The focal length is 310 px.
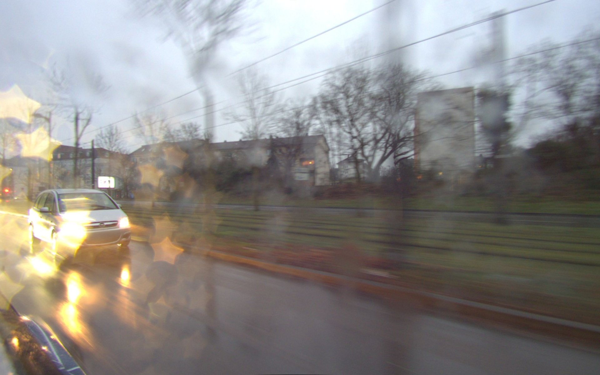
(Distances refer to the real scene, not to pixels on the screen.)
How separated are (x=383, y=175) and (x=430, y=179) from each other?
418cm

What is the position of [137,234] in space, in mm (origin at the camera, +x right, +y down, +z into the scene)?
(-4937, 1477, 9769)

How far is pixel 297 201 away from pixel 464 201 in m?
15.7

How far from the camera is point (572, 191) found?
19297mm

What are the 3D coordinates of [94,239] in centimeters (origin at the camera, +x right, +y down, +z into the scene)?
(-535, 136, 830)

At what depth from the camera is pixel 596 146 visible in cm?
2236

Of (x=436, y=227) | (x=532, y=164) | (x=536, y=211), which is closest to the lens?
(x=436, y=227)

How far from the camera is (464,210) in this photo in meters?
20.4

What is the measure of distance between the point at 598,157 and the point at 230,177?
1500 inches

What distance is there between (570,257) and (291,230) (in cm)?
727

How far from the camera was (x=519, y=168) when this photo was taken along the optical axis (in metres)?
24.0

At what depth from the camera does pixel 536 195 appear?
20.3m

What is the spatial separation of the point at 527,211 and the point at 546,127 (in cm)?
1184

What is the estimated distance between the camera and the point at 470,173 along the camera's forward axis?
2586cm

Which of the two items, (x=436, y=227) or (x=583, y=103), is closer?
(x=436, y=227)

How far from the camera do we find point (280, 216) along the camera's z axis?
17923 mm

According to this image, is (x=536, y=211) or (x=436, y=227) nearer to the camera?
(x=436, y=227)

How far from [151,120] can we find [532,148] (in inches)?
1298

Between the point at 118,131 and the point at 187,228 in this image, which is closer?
the point at 187,228

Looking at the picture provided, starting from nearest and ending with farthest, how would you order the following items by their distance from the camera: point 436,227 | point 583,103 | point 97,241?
point 97,241 < point 436,227 < point 583,103

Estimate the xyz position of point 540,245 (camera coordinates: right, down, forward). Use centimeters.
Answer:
(581, 135, 740)

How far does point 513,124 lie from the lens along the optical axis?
81.7 feet

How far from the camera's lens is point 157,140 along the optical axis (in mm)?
30935
